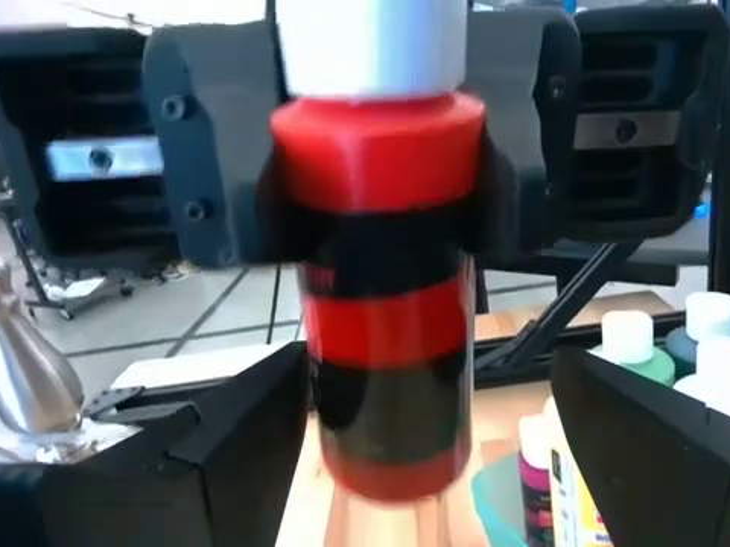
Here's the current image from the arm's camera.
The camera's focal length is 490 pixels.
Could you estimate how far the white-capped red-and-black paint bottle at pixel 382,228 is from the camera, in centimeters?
The white-capped red-and-black paint bottle at pixel 382,228 sits about 7.2 cm away.
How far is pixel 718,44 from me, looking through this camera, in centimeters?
That's 12.0 cm.
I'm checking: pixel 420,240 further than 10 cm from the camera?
No.
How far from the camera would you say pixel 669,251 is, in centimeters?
I'd say 60.3 cm.
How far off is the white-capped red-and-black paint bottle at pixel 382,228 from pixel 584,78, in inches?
3.7 in
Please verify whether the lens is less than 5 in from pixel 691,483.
Yes.
